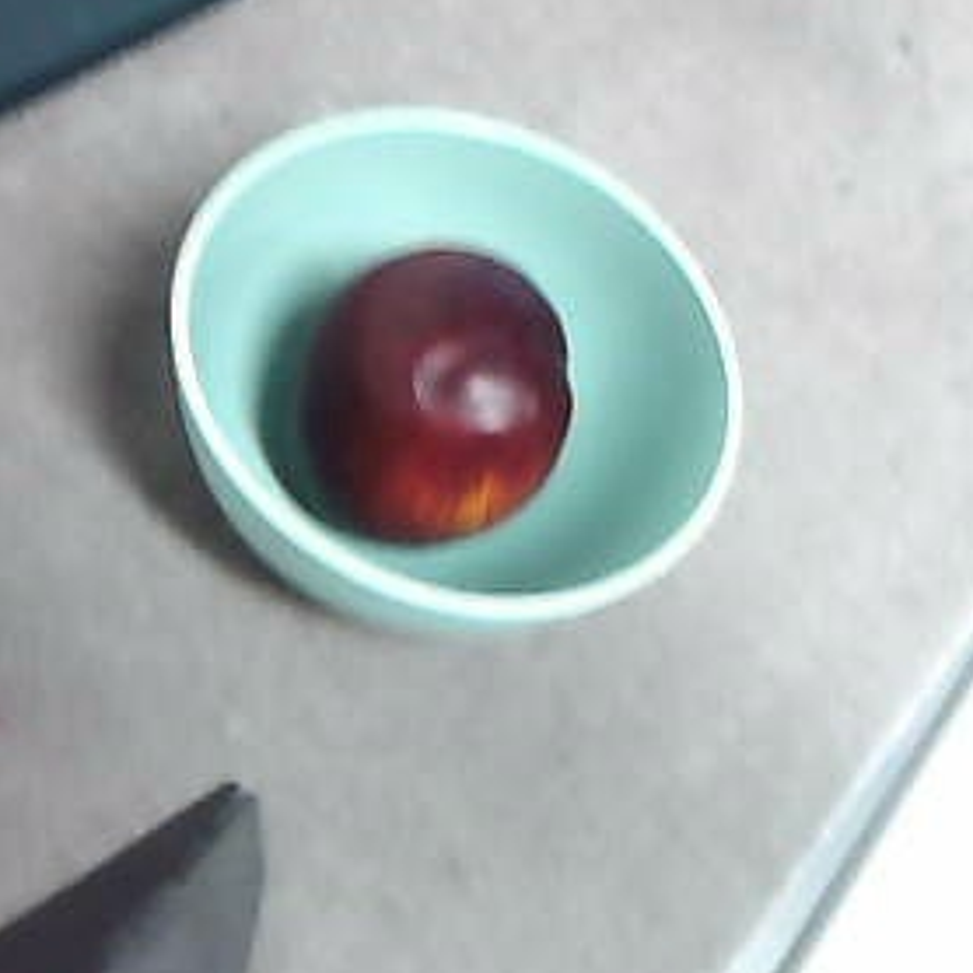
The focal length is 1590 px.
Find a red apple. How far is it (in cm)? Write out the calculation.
Position in the image: (439, 358)
Edge pixels: (435, 250), (435, 540)
Span in the image = 540 − 250 = 290 px
Actual span ≈ 6.2 cm
Distance = focal length × actual span / span in the image = 1590 × 6.2 / 290 = 34.0 cm
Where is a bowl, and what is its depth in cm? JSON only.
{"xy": [362, 190], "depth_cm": 36.1}
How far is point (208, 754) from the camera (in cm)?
32.2
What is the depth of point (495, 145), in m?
0.36
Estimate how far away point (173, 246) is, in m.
0.38
